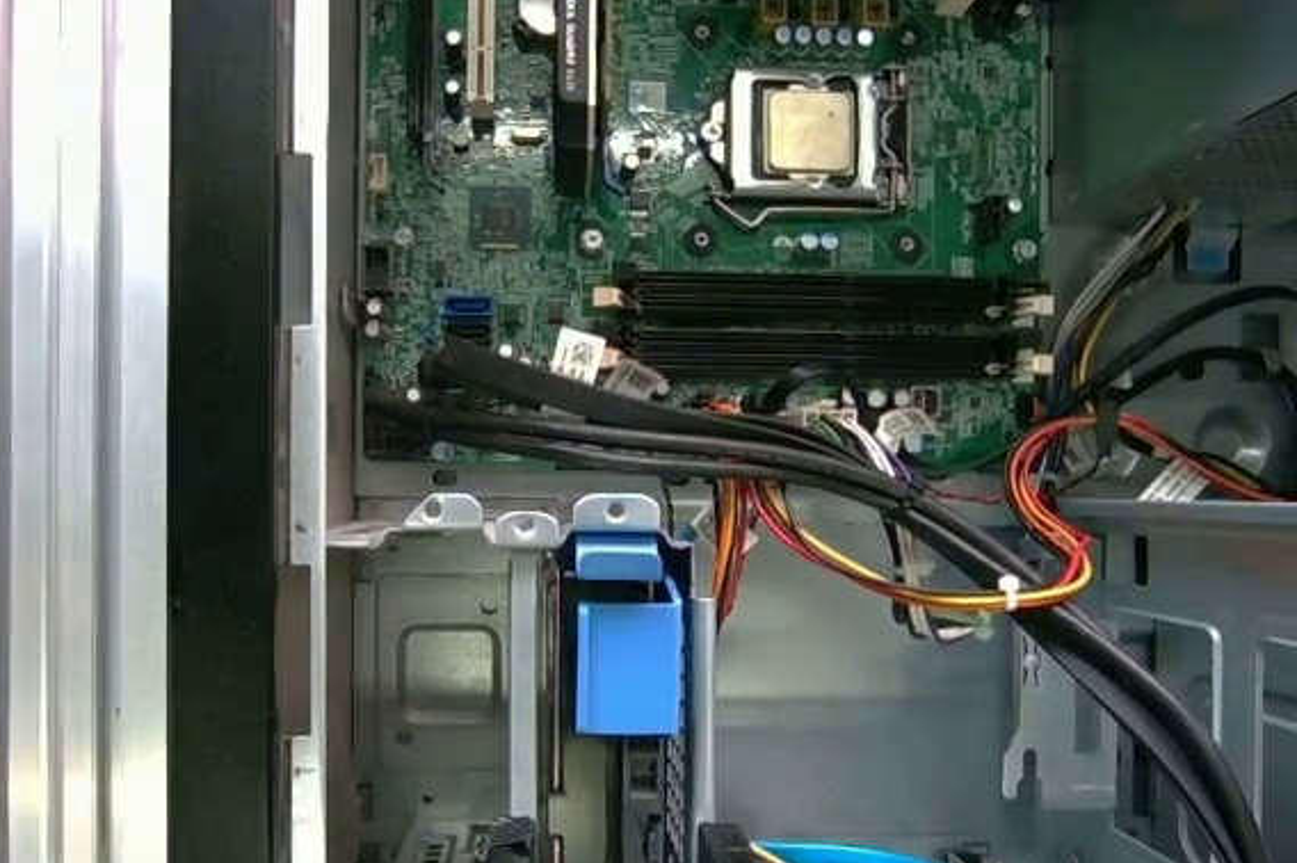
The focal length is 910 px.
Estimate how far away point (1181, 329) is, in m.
0.307
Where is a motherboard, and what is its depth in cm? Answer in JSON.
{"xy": [674, 170], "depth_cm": 31.9}
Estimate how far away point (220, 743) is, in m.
0.159
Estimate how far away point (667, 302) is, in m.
0.313
